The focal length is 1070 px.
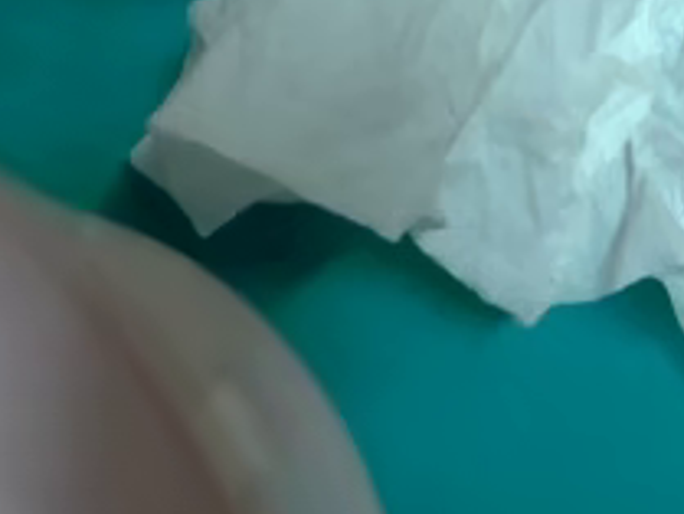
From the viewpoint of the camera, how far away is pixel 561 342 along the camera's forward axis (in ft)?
0.555

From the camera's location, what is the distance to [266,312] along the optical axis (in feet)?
0.543

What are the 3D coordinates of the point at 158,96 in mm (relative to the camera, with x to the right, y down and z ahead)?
(-28, -25, 167)

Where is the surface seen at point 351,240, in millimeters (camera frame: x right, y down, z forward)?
(2, -2, 168)

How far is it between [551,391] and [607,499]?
20 millimetres

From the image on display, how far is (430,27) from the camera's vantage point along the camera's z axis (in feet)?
0.423

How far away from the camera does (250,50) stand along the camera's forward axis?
0.112 meters

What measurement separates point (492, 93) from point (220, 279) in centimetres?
5.0

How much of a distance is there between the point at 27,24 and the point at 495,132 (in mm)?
74

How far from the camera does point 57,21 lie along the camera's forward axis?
16.7 cm

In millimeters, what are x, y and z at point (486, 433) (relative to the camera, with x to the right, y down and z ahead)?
(23, 28, 167)

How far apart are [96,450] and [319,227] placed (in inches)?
2.37

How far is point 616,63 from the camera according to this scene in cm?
15.2

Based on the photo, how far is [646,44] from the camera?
15.4cm

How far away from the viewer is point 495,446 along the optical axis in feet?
0.548

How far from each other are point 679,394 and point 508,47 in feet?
0.210

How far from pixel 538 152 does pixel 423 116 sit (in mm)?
28

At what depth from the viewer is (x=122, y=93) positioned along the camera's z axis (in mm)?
167
